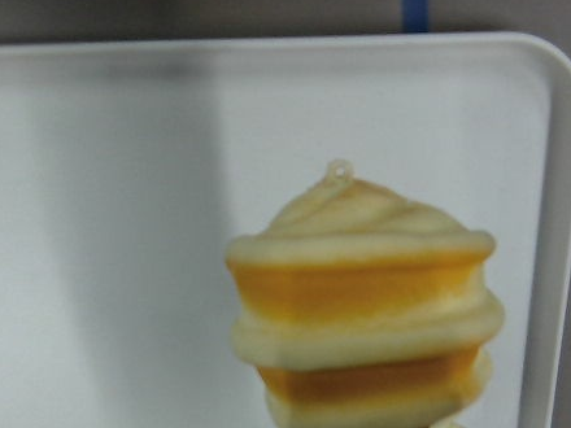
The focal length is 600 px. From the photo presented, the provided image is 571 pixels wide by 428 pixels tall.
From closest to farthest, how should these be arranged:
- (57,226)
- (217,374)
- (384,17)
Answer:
(384,17) < (57,226) < (217,374)

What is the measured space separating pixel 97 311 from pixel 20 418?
0.07 m

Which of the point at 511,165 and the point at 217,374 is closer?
the point at 511,165

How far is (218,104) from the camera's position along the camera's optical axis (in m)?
0.24

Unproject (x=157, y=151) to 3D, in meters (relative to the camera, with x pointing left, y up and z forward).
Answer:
(0.050, 0.025, 0.243)

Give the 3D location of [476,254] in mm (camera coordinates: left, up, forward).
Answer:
(-42, -9, 131)

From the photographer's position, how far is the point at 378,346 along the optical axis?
0.398 ft

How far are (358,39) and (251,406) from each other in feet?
0.56

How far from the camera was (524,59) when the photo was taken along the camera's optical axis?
0.23m

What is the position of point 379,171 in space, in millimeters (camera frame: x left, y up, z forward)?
(-38, 17, 245)

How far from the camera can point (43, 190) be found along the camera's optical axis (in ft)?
0.82

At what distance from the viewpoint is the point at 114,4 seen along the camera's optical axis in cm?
22.7

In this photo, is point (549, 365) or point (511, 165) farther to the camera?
point (549, 365)

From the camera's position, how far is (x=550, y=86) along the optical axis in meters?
0.23

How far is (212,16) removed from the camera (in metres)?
0.23

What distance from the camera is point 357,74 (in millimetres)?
232

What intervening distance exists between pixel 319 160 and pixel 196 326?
93 mm

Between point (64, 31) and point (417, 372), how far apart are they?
18.2cm

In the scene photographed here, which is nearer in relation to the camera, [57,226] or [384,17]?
[384,17]

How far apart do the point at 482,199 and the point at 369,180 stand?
4.8cm

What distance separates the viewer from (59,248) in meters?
0.26

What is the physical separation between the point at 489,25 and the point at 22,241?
20.5 cm

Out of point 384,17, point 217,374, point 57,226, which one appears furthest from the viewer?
point 217,374
